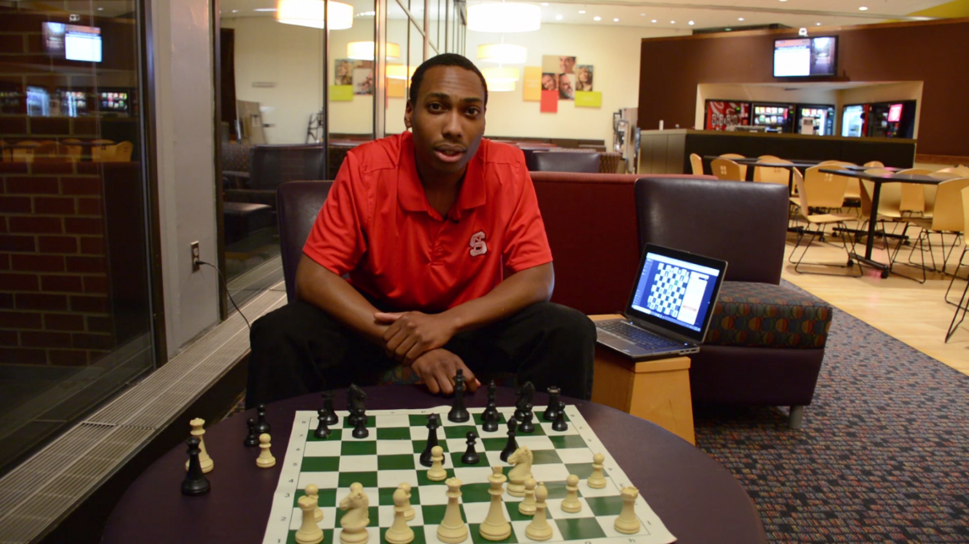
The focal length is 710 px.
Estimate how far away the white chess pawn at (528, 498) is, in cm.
96.1
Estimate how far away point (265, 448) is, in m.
1.07
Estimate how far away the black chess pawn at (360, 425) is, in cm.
119.6
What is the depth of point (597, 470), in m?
1.04
